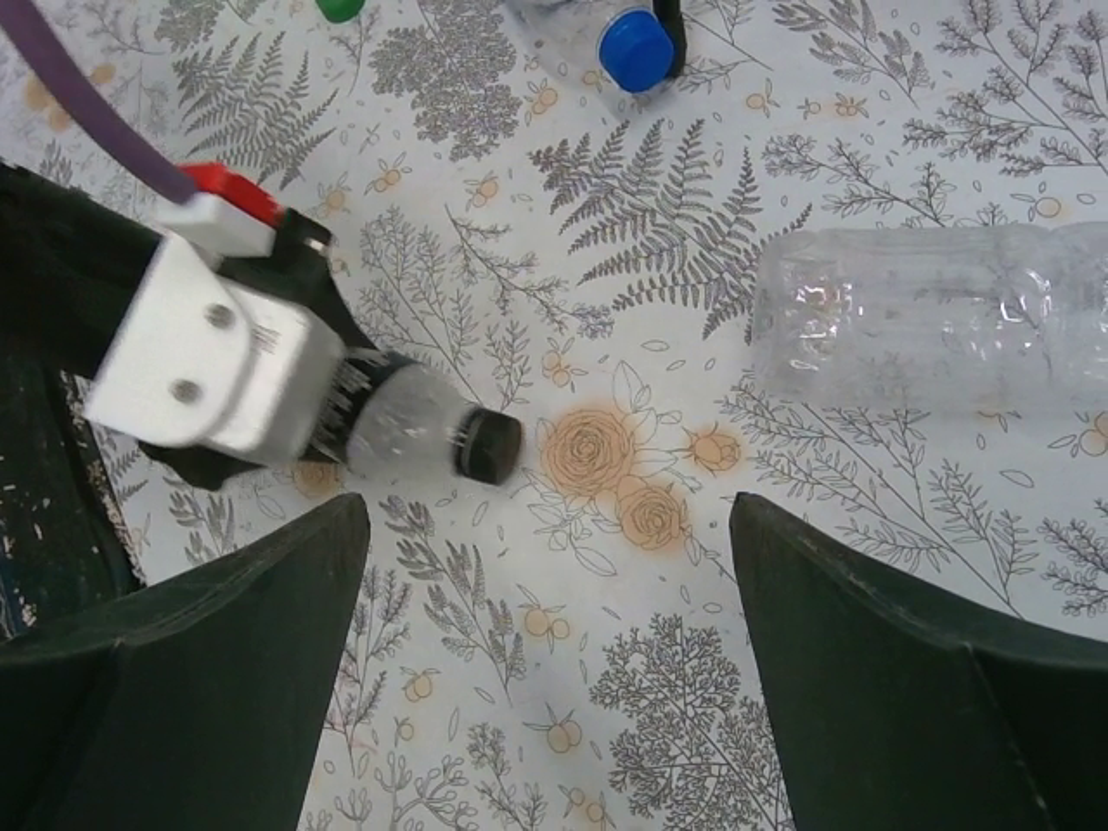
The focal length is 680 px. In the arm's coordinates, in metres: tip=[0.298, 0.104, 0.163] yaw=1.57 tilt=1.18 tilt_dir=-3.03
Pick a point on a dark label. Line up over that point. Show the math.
Dark label: pixel (367, 367)
Where the gripper would land: (645, 566)
Gap right in the image ≈ -0.104 m
Gap up in the image ≈ 0.078 m
Image right, in the arm's axes = (cos(yaw), sin(yaw)) = (cos(1.57), sin(1.57)) = (0.001, 1.000)
Image up, in the arm's axes = (-sin(yaw), cos(yaw)) = (-1.000, 0.001)
Move = gap right * image right + gap up * image up = -0.104 * (0.001, 1.000) + 0.078 * (-1.000, 0.001) = (-0.078, -0.104) m
Target = tip + move = (0.298, 0.104) + (-0.078, -0.104) = (0.220, 0.000) m
Distance to move = sqrt((-0.078)^2 + (-0.104)^2) = 0.130 m
Lined up to begin with (within 0.02 m)? 0.130 >= 0.02, so no
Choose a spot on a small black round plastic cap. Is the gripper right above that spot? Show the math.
Small black round plastic cap: pixel (490, 437)
Where the gripper would land: (645, 566)
Gap right in the image ≈ -0.056 m
Gap up in the image ≈ 0.050 m
Image right, in the arm's axes = (cos(yaw), sin(yaw)) = (cos(1.57), sin(1.57)) = (0.001, 1.000)
Image up, in the arm's axes = (-sin(yaw), cos(yaw)) = (-1.000, 0.001)
Move = gap right * image right + gap up * image up = -0.056 * (0.001, 1.000) + 0.050 * (-1.000, 0.001) = (-0.050, -0.056) m
Target = tip + move = (0.298, 0.104) + (-0.050, -0.056) = (0.248, 0.048) m
Distance to move = sqrt((-0.050)^2 + (-0.056)^2) = 0.075 m
Lined up (within 0.02 m)? 0.075 >= 0.02, so no
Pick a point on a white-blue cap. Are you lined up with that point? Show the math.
White-blue cap: pixel (636, 47)
Where the gripper would land: (645, 566)
Gap right in the image ≈ 0.011 m
Gap up in the image ≈ 0.223 m
Image right, in the arm's axes = (cos(yaw), sin(yaw)) = (cos(1.57), sin(1.57)) = (0.001, 1.000)
Image up, in the arm's axes = (-sin(yaw), cos(yaw)) = (-1.000, 0.001)
Move = gap right * image right + gap up * image up = 0.011 * (0.001, 1.000) + 0.223 * (-1.000, 0.001) = (-0.223, 0.011) m
Target = tip + move = (0.298, 0.104) + (-0.223, 0.011) = (0.075, 0.115) m
Distance to move = sqrt((-0.223)^2 + 0.011^2) = 0.223 m
Lined up (within 0.02 m)? 0.223 >= 0.02, so no
